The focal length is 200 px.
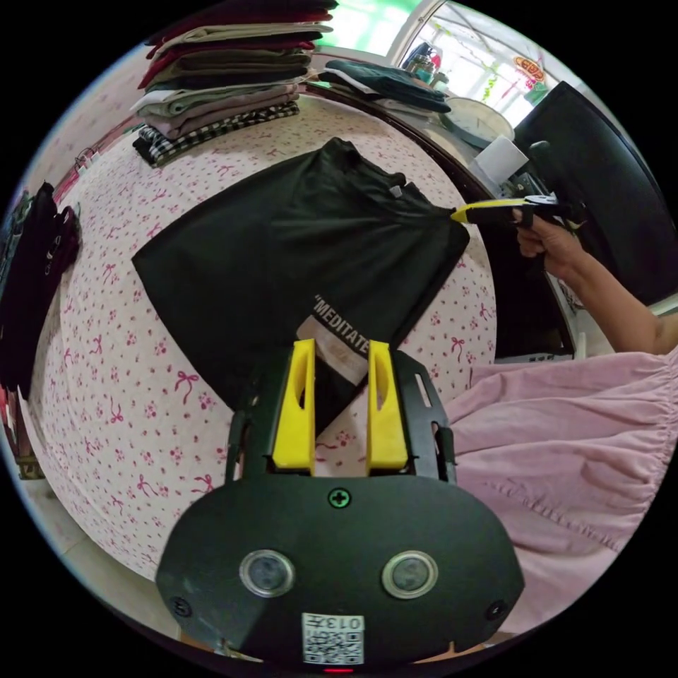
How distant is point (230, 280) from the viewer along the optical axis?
0.205m

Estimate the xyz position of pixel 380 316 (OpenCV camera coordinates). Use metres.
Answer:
(0.048, -0.033, 0.236)

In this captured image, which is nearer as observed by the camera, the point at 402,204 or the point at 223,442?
the point at 223,442

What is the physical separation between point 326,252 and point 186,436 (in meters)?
0.280

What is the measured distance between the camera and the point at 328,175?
10.33 inches

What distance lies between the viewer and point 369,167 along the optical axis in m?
0.285

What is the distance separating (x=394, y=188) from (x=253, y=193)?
23.3cm

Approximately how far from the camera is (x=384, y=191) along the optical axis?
0.277 m

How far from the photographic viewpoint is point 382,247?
253 millimetres

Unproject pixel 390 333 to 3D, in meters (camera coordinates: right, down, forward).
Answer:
(0.060, -0.012, 0.236)

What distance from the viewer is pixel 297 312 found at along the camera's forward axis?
0.713 ft

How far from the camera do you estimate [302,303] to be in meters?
0.220

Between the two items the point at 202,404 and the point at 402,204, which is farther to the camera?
the point at 402,204

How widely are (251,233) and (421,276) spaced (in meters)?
0.239

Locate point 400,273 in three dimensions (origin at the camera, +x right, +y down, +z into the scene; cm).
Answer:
(8.1, -9.5, 25.4)

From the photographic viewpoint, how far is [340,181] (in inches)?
10.39

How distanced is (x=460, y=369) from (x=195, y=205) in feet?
1.625

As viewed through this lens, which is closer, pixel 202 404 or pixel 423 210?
pixel 202 404

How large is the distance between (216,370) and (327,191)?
0.965 feet

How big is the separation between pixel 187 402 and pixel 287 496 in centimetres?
21.0

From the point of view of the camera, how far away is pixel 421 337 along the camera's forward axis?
261mm
